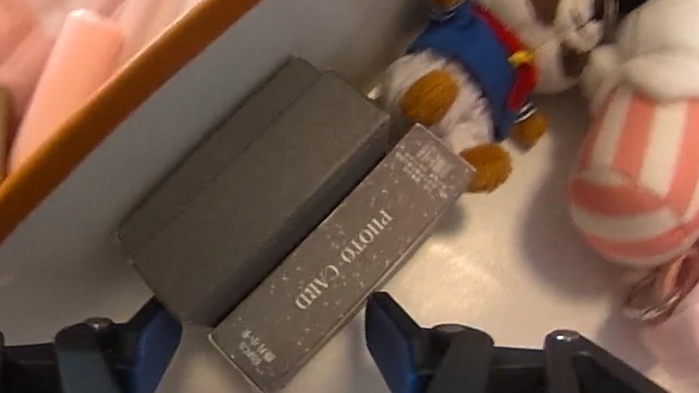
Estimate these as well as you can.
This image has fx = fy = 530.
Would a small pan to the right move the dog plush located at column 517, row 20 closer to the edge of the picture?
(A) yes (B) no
B
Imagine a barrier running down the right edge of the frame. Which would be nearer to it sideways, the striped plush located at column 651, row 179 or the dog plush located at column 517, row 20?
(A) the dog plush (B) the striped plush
B
